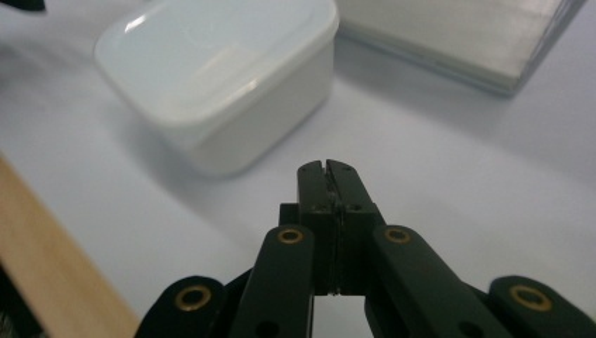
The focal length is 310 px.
- I want to know how far the spot at pixel (520, 196) is from the camera. Give it in mm.
- About 172 mm
- Tell me which of the spot at pixel (63, 304) and the spot at pixel (30, 193) is more distant from the lens.
- The spot at pixel (30, 193)
- Length of the straight line joining the spot at pixel (30, 204) and the spot at pixel (304, 182), in mm?
- About 223 mm
- Determine whether the spot at pixel (304, 182) is located at a distance greater than 43 mm from the camera. Reply YES or NO.
- YES
- How much distance separates the camera from the spot at pixel (530, 121), in mm?
- About 194 mm
- What's the depth to the spot at pixel (574, 51), in mm?
- About 215 mm
- Distance from the spot at pixel (574, 51) to the spot at pixel (530, 121), in mm?
- About 74 mm
